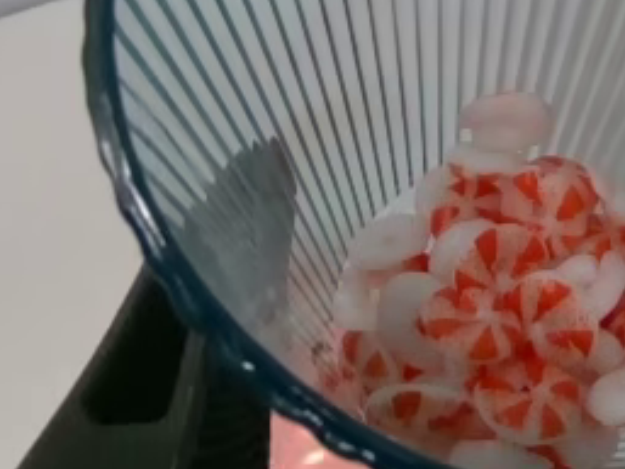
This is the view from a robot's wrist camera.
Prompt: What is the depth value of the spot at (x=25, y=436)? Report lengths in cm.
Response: Depth: 39.1 centimetres.

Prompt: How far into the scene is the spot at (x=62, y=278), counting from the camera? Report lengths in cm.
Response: Estimated at 42.0 centimetres.

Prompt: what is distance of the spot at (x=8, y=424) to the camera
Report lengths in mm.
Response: That's 396 millimetres.

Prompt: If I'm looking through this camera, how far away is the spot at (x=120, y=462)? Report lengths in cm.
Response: 7.7 centimetres or so.

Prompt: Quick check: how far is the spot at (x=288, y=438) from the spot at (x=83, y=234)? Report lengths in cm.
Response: That's roughly 16.5 centimetres.

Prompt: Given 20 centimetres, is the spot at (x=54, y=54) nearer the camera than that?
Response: no

